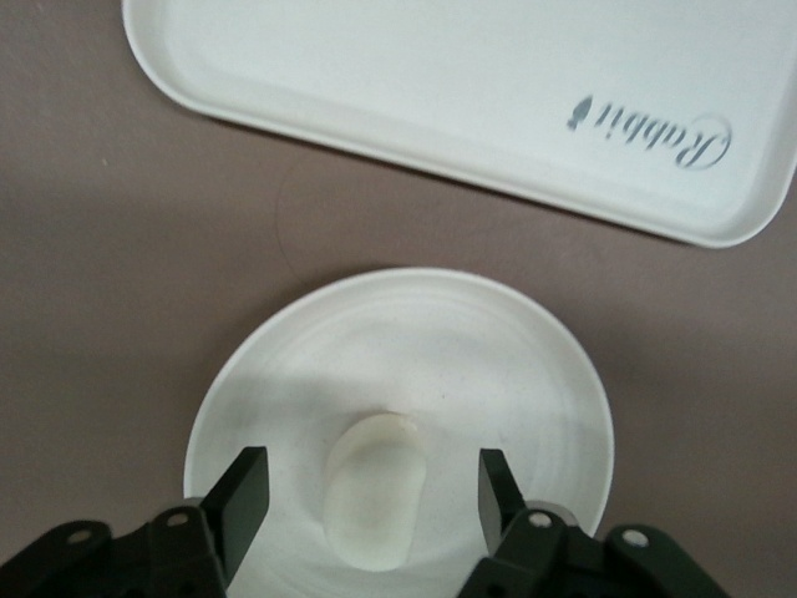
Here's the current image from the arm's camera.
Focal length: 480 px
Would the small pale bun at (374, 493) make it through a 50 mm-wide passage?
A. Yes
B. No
A
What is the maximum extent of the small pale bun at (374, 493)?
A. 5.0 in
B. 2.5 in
B
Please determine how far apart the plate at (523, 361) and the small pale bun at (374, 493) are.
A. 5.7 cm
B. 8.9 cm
B
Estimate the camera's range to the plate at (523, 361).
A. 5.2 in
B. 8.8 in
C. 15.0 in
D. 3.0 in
B
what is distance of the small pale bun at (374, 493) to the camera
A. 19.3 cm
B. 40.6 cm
A
